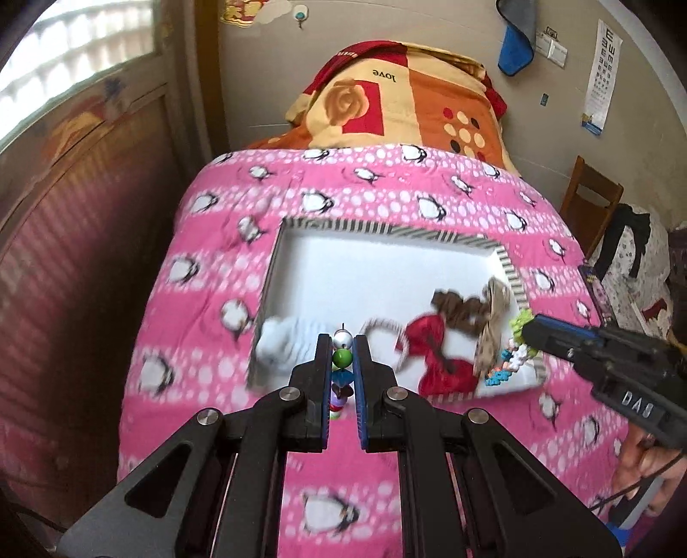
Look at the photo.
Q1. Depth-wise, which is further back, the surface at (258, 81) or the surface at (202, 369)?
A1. The surface at (258, 81)

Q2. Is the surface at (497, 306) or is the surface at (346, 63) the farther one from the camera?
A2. The surface at (346, 63)

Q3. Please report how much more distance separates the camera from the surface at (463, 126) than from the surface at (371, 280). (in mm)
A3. 176 millimetres

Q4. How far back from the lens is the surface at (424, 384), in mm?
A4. 244 millimetres

